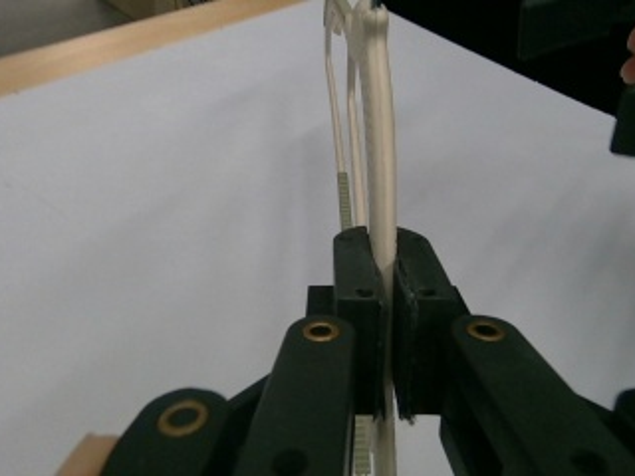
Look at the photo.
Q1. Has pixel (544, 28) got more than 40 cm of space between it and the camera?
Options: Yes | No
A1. No

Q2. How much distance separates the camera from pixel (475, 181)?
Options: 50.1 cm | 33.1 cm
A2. 33.1 cm

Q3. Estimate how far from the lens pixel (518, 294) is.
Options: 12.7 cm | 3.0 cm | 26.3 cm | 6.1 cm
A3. 26.3 cm

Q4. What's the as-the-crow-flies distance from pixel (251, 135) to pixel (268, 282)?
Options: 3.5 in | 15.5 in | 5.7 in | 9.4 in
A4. 5.7 in

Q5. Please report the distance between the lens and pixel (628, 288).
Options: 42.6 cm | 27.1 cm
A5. 27.1 cm

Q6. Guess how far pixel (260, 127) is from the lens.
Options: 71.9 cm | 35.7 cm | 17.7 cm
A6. 35.7 cm

